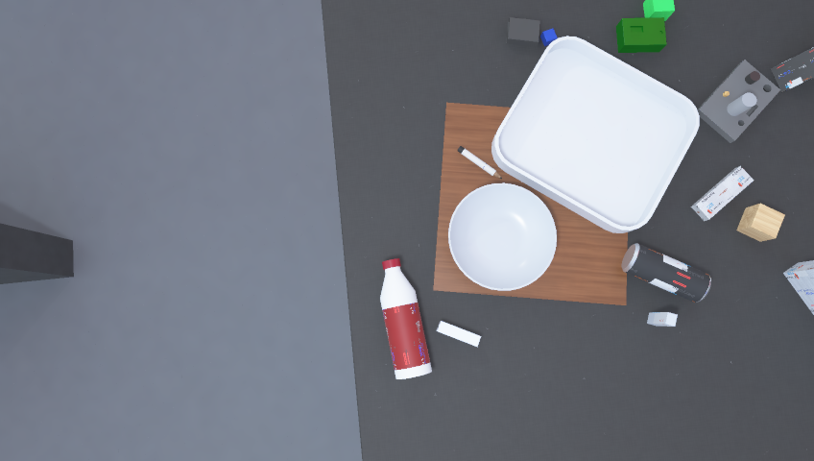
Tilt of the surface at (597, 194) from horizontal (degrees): 0
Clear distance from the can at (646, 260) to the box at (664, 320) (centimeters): 3.9
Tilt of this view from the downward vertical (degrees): 9
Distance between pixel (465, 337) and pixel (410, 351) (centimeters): 10.0
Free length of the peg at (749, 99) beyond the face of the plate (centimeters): 4.6
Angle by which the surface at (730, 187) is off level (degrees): 0
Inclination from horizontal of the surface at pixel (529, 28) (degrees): 0
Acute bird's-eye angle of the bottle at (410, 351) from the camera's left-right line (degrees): 78
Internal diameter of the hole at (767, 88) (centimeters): 1.5
